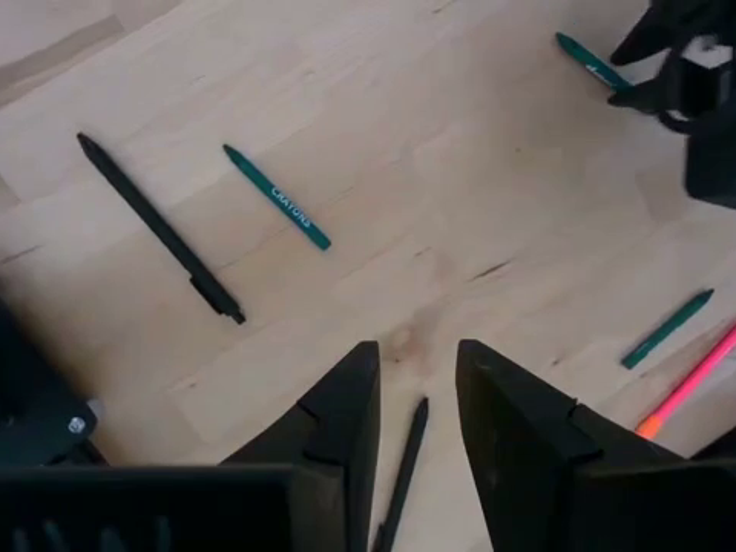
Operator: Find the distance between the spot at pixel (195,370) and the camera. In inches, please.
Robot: It's about 12.9 in away.
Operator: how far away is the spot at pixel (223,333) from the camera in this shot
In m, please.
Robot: Estimated at 0.326 m.
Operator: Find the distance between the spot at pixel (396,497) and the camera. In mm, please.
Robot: Roughly 364 mm.
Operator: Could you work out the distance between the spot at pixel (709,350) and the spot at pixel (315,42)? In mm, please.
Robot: Estimated: 376 mm.
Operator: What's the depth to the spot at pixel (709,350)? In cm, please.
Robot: 39.1 cm, roughly.
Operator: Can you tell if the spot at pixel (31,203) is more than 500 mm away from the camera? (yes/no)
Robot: No
